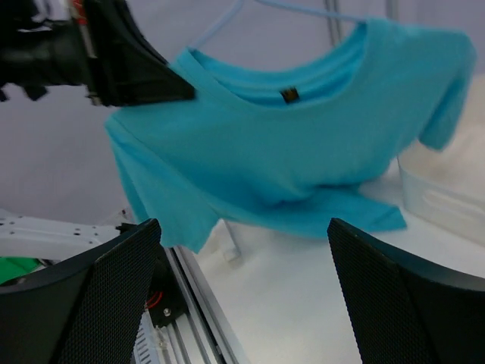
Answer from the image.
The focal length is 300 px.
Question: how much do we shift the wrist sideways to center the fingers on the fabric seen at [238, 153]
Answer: left by 0.3 in

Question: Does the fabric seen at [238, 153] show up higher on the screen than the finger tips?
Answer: yes

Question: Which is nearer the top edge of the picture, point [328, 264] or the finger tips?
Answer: the finger tips

